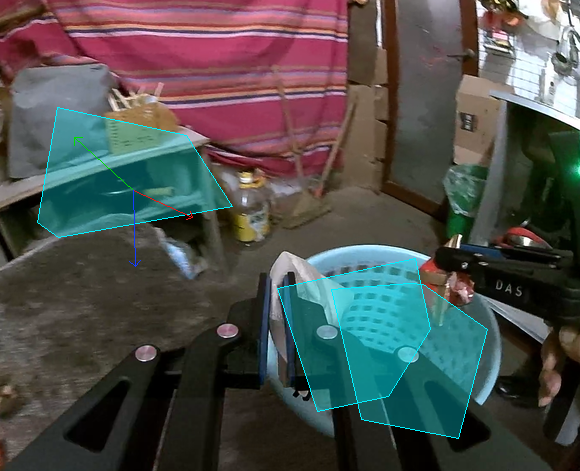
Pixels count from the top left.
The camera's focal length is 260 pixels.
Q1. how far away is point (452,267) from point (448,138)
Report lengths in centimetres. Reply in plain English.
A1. 135 centimetres or so.

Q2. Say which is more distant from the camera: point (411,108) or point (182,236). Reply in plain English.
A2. That would be point (411,108).

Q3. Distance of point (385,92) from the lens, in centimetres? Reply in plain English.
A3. Somewhere near 134 centimetres.

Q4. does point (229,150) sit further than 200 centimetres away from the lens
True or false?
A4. False

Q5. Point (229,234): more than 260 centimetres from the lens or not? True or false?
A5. False

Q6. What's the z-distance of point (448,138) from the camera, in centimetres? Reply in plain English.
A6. Point (448,138) sits about 117 centimetres away.

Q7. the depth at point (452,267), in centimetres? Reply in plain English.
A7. The depth is 18 centimetres.

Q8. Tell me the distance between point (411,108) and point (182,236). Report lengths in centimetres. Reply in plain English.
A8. About 139 centimetres.

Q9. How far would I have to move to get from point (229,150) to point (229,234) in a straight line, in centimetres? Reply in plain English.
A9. Just about 41 centimetres.

